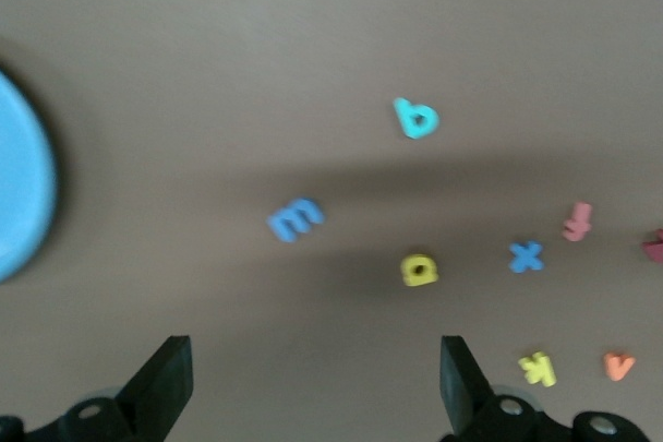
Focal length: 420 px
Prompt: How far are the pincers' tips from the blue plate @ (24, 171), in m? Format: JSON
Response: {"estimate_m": 0.278}

